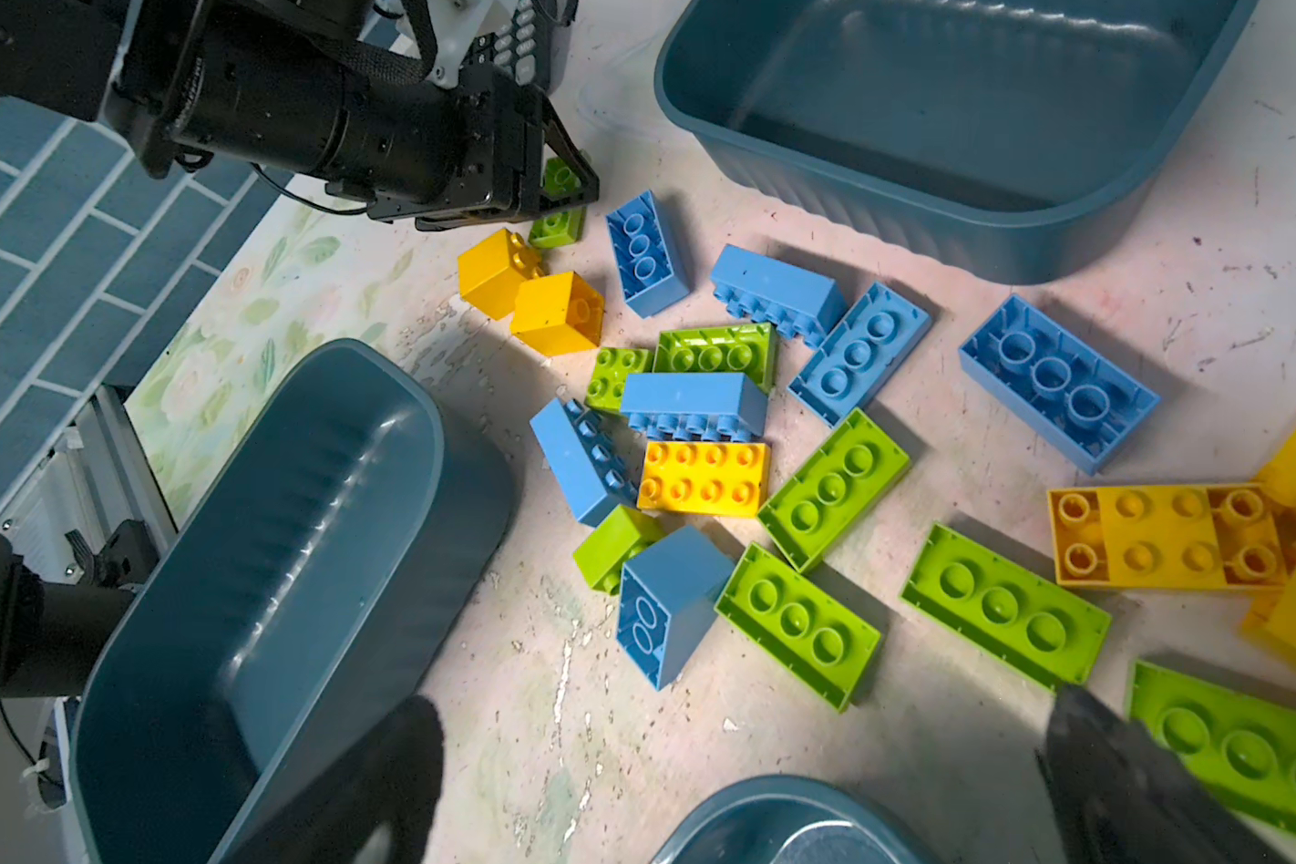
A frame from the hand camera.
Query: If you cropped inward from the left edge of this photo, which would be cut off first, the blue brick at 1030,362 or the small blue lego at 768,290?
Result: The small blue lego.
Query: Which of the blue brick at 1030,362 or the green brick at 799,624 could be slid right, as the camera sees it, without getting any closer to the other?
Result: The blue brick.
